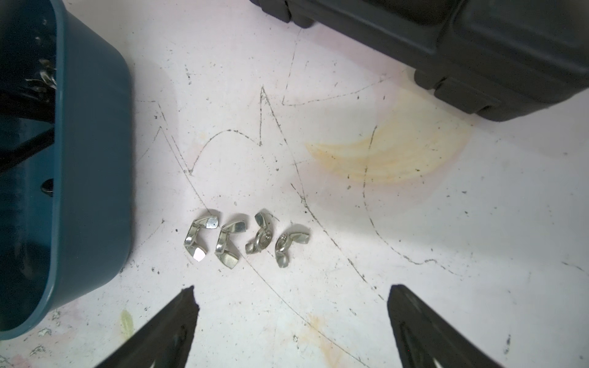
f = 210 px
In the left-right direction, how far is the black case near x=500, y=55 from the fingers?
Right: 103 mm
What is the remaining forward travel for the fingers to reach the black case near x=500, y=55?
About 55 mm
